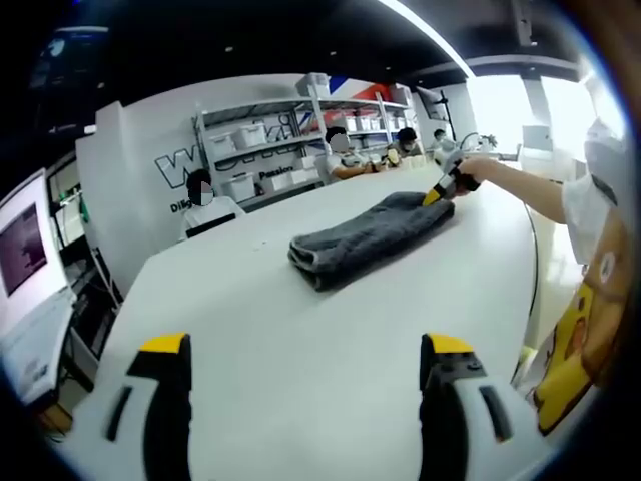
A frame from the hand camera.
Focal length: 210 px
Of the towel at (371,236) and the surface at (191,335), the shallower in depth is the surface at (191,335).
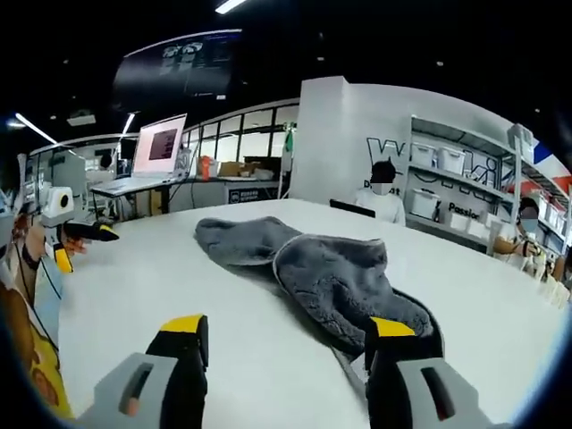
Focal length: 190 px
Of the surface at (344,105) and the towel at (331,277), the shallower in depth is the towel at (331,277).
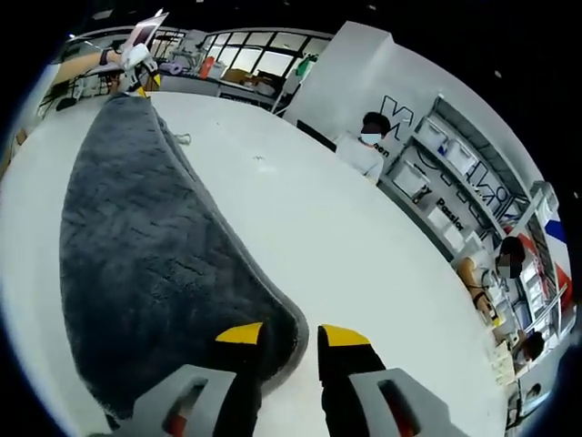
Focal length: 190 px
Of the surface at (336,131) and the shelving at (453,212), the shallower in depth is the shelving at (453,212).
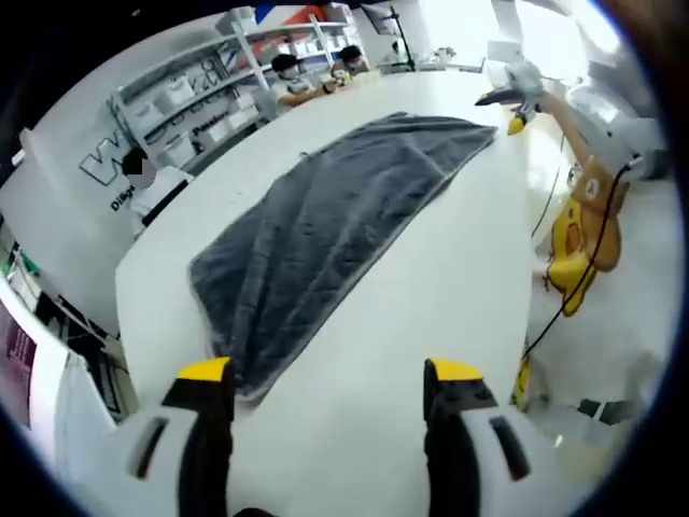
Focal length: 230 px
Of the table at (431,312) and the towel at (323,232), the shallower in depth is the table.
